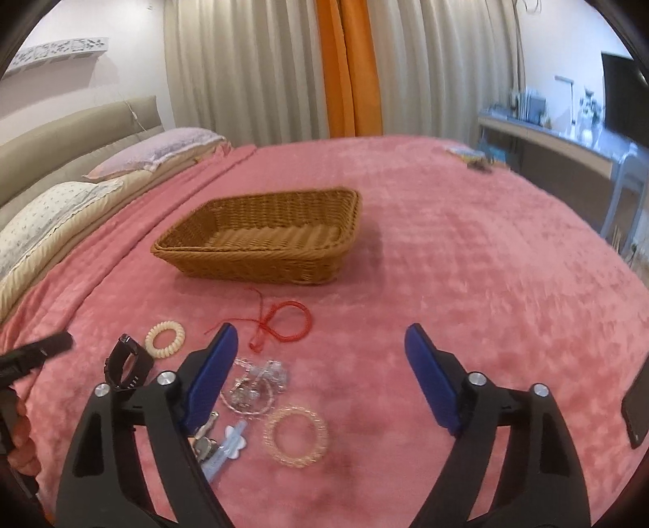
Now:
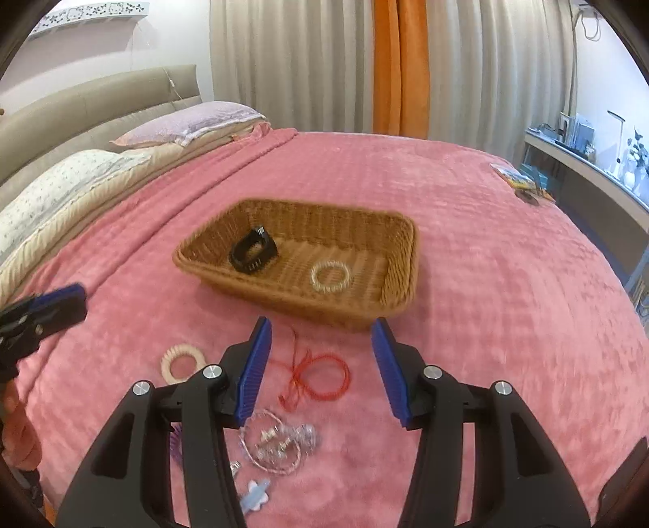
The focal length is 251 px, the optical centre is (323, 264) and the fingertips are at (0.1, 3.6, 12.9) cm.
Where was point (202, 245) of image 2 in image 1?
[176, 241]
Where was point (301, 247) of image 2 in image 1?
[262, 231]
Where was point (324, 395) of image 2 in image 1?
[290, 337]
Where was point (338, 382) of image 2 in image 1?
[302, 324]
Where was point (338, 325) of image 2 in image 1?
[298, 281]
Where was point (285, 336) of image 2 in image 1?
[251, 298]
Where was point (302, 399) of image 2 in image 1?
[270, 343]
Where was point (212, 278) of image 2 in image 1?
[186, 257]
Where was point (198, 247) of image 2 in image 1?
[172, 241]
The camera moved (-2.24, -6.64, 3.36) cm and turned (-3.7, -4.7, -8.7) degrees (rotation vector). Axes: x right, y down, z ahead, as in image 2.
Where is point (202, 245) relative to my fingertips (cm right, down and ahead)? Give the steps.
Match in image 1: (176, 241)
Lens distortion: too large to triangulate
Estimated depth ≈ 31.9 cm
Right of the camera ≈ -16.9 cm
Down from the camera ≈ -2.5 cm
From the fingertips = (right, down, depth) - fingertips = (-16.9, -2.5, 31.9) - (0.1, 3.6, 12.9) = (-17.0, -6.1, 19.0) cm
Between the fingers? no
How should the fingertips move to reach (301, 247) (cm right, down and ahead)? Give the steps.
Match in image 1: (262, 231)
Lens distortion: small
Without the rotation = (262, 231) rotated by (3.7, 4.7, 8.7) degrees = (290, 208)
Shift in y = 208 - 247 = -39 px
Pixels from centre = 208 - 264 = -56 px
Depth = (focal length · move down - pixels from centre · move ahead) / shift = (251 · (-6.64) - (-56) · 3.36) / (-39) = (-1666.64 - (-188.16)) / (-39) = -1478.48 / (-39) = 37.9 cm
Right of the camera = (x - centre x) · depth / focal length = (301 - 323) · 37.9 / 251 = -3.3 cm
Down from the camera = (y - centre y) · depth / focal length = (247 - 264) · 37.9 / 251 = -2.6 cm
From the fingertips = (right, down, depth) - fingertips = (-3.3, -2.6, 37.9) - (0.1, 3.6, 12.9) = (-3.4, -6.2, 25.0) cm
Between the fingers? no
